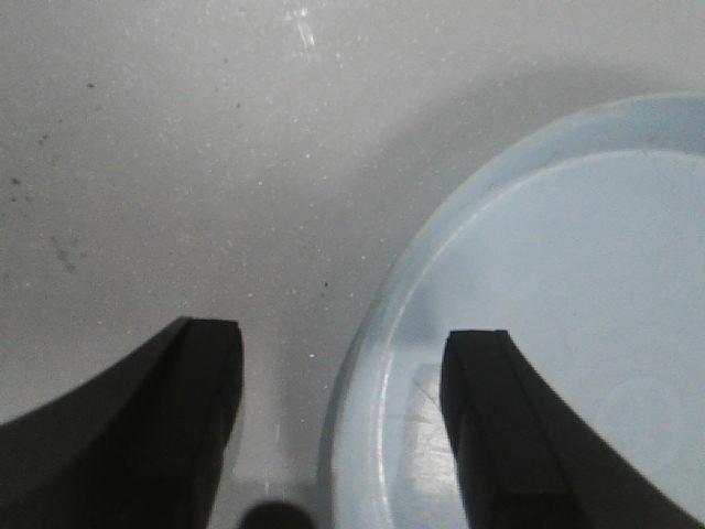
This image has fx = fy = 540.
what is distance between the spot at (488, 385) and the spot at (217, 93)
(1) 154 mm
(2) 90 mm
2
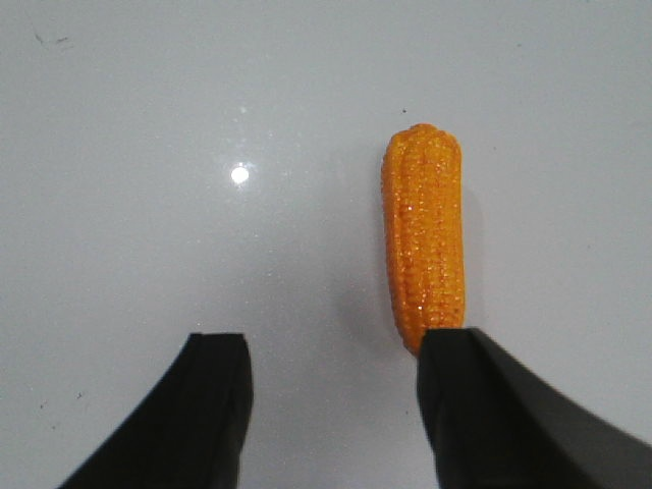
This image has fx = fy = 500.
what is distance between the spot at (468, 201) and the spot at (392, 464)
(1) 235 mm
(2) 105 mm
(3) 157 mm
3
